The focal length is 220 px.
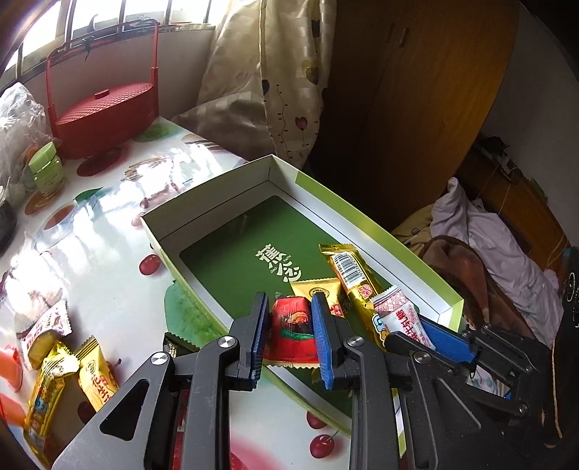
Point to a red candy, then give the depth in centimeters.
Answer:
(291, 325), 11.7 centimeters

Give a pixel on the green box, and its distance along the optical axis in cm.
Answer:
[380, 231], 18.6 cm

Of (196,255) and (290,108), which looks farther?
(290,108)

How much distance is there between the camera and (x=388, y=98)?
1.985 feet

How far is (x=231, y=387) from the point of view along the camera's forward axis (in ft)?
0.223

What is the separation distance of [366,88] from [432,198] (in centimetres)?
49.5

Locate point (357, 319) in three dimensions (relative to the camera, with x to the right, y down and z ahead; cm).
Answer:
(5.4, 5.9, 16.0)

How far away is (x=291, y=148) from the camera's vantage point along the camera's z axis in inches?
22.30

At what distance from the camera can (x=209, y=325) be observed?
0.467 feet

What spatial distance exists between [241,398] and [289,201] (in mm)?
187

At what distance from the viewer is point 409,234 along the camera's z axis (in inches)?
30.06

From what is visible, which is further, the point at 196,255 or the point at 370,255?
the point at 370,255

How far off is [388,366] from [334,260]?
0.115m

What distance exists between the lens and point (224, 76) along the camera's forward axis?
1.642ft

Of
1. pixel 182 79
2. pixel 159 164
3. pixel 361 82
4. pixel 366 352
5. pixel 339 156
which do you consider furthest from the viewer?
pixel 339 156

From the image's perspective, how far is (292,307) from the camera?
0.125 m

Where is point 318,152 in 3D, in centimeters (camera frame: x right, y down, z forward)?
(12.8, -36.6, 84.6)

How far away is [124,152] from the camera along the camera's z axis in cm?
25.1

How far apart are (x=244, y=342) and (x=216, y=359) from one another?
0.046ft
